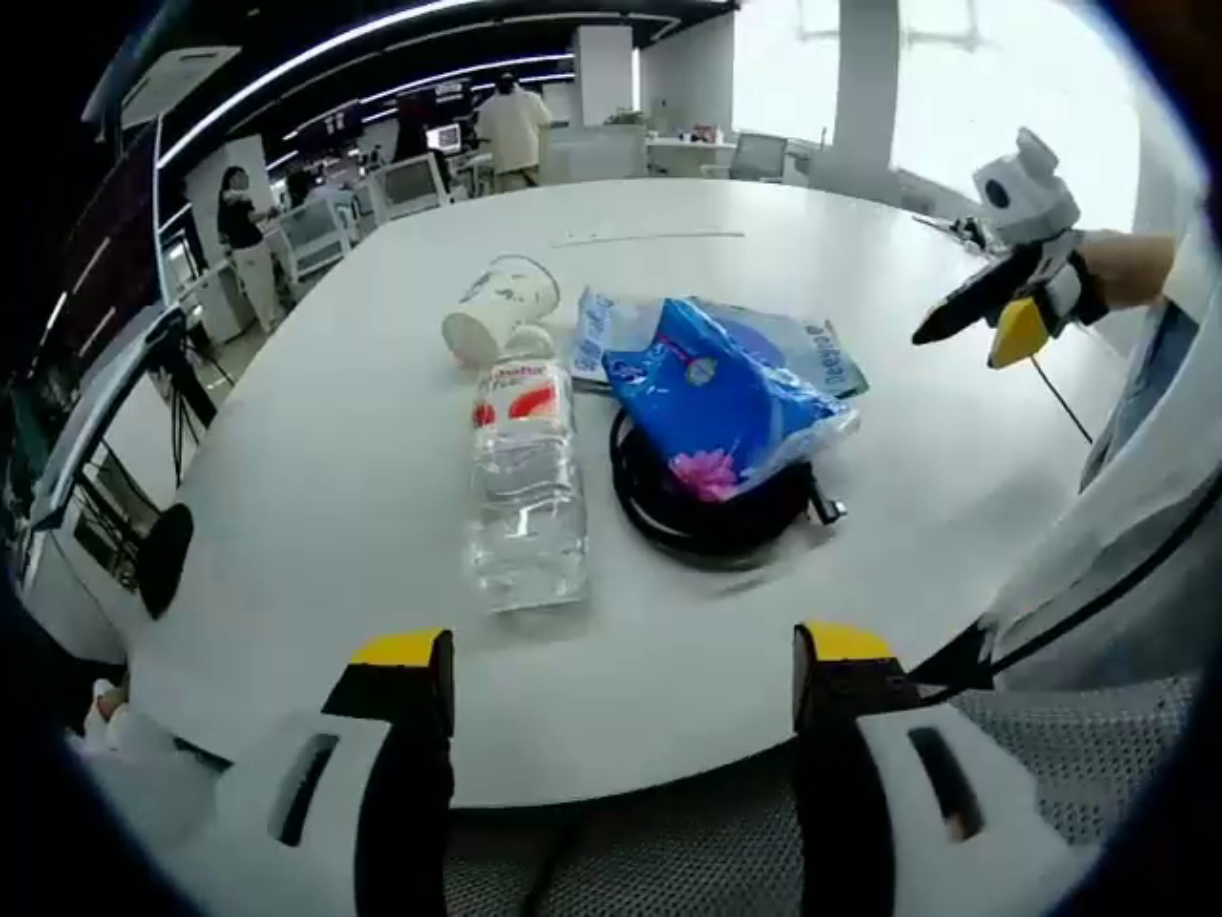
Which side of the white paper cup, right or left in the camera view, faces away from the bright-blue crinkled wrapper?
left

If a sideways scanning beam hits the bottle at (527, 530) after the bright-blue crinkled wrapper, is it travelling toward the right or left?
left

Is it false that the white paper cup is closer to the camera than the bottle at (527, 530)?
yes

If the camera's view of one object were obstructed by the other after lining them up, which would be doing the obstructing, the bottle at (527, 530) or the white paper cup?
the bottle

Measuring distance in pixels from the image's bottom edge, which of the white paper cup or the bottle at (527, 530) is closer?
the bottle

